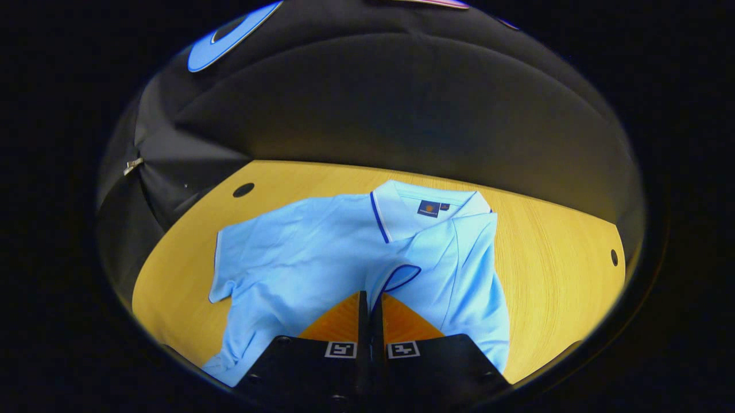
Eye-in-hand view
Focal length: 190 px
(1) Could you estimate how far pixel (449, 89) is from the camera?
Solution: Roughly 6.3 inches from the viewpoint.
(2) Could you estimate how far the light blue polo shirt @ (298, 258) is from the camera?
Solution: Roughly 7.6 inches from the viewpoint.
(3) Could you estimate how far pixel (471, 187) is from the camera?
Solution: Roughly 11.0 inches from the viewpoint.
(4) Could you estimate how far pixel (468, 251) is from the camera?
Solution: Roughly 7.2 inches from the viewpoint.
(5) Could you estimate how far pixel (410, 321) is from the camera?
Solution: Roughly 3.6 inches from the viewpoint.
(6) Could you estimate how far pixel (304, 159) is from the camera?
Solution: Roughly 14.1 inches from the viewpoint.
